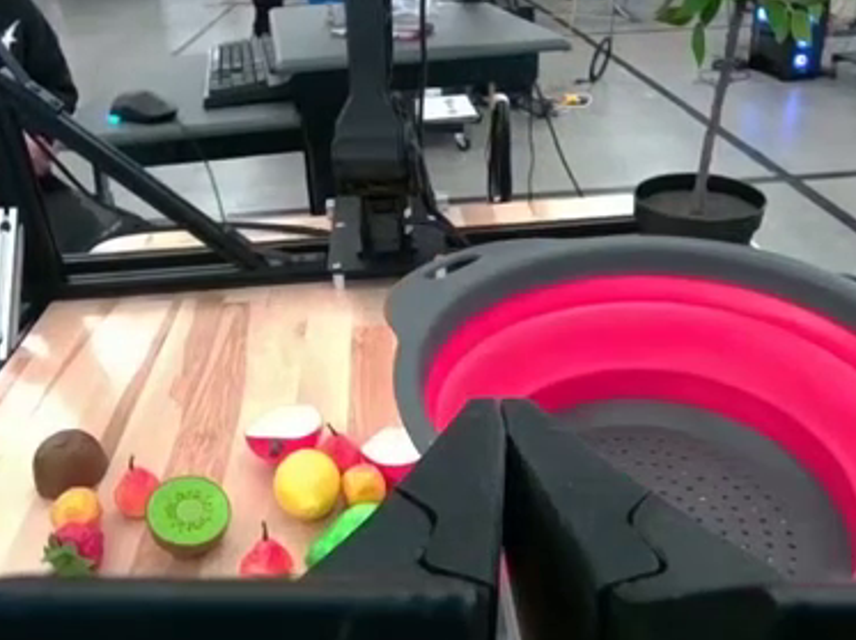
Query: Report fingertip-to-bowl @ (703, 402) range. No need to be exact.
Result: Estimated at 0.23 meters.
